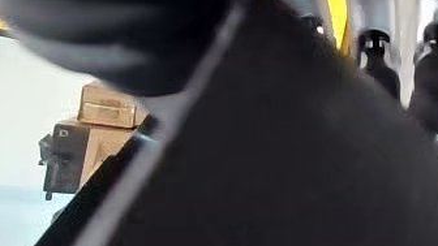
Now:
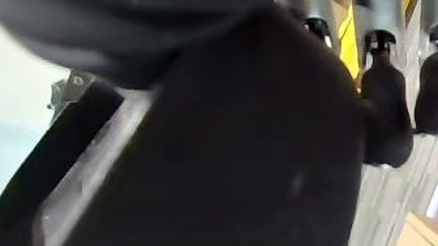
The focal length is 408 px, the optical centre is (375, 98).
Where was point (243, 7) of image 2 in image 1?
on the gripper
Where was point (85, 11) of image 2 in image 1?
on the gripper
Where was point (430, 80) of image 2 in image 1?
on the gripper
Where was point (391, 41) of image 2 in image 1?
on the gripper
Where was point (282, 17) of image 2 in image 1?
on the gripper
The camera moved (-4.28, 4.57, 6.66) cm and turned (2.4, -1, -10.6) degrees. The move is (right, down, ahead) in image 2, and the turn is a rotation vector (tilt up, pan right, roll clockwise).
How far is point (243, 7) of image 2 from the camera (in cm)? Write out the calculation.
Same point in image 1: it moves with the camera, so can't triangulate
Depth: about 6.4 cm
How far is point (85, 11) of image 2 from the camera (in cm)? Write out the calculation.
Same point in image 1: it moves with the camera, so can't triangulate
Depth: about 5.6 cm
